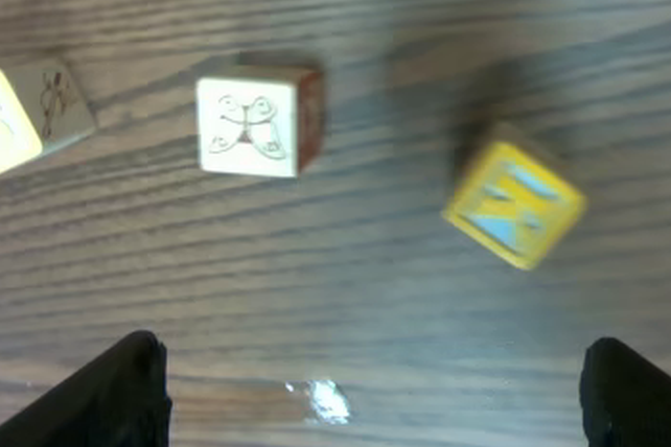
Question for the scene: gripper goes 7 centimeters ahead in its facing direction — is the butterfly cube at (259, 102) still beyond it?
Yes.
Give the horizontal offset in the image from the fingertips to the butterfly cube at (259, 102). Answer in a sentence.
To line the gripper up with the butterfly cube at (259, 102), it needs to move 1.5 inches to the left.
